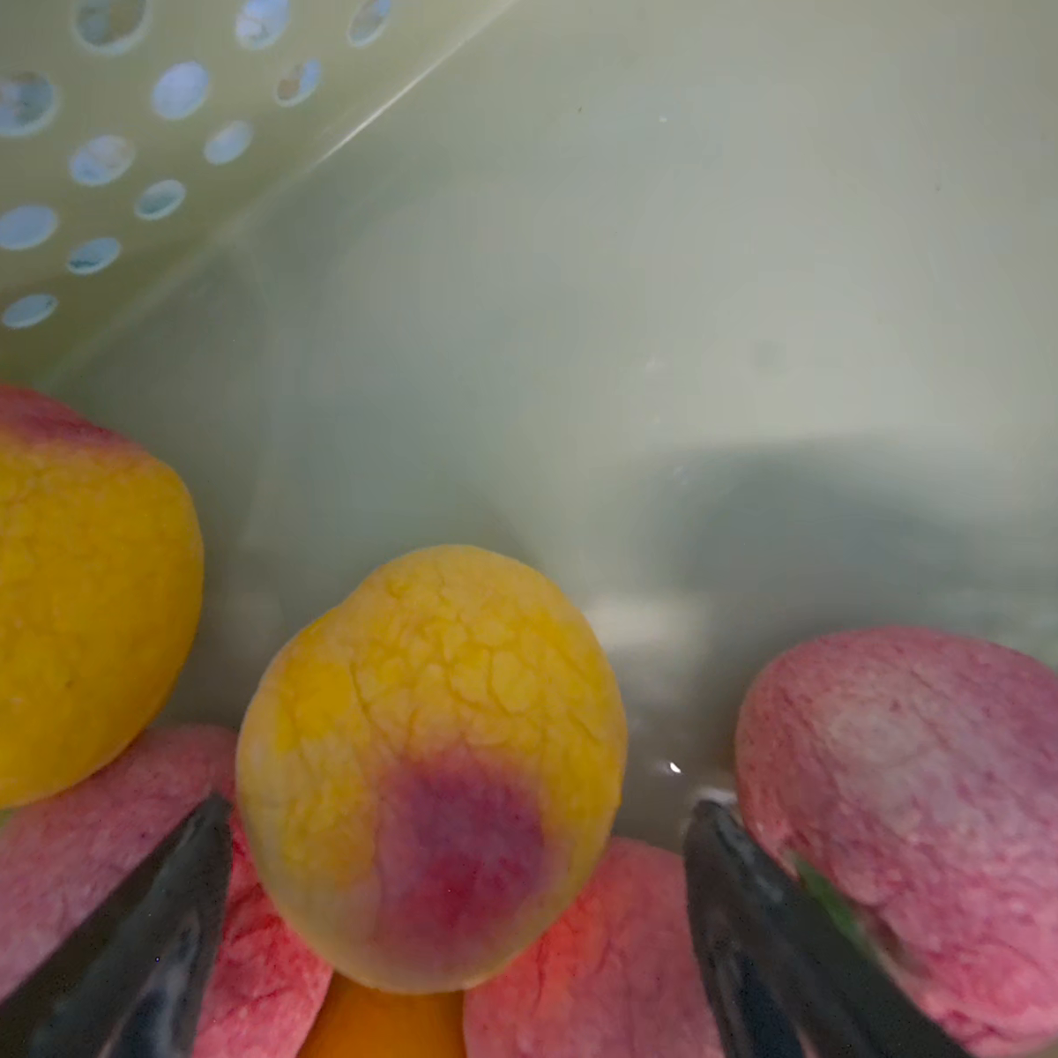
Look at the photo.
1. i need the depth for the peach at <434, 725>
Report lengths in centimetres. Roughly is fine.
9 centimetres
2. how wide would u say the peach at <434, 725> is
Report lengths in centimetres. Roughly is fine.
6 centimetres
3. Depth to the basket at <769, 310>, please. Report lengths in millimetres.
125 millimetres
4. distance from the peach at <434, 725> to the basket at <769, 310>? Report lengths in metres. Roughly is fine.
0.10 metres
